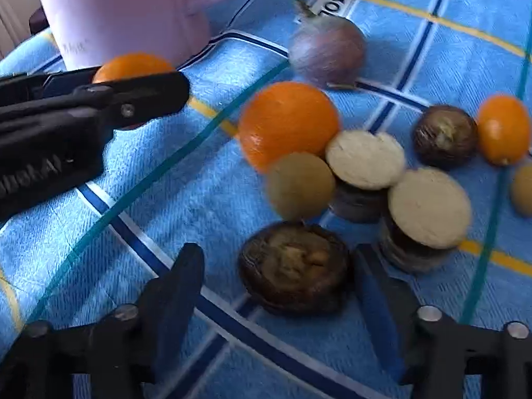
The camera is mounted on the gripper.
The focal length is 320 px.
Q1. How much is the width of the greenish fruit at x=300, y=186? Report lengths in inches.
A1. Around 1.0 in

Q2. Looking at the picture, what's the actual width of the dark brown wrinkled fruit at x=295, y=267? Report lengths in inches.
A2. Around 1.6 in

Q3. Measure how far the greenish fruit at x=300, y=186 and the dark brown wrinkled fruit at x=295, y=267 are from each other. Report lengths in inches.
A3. Around 1.1 in

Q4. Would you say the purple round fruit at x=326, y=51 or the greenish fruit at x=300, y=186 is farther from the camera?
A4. The purple round fruit

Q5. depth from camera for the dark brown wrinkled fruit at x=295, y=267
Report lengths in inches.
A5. Around 4.0 in

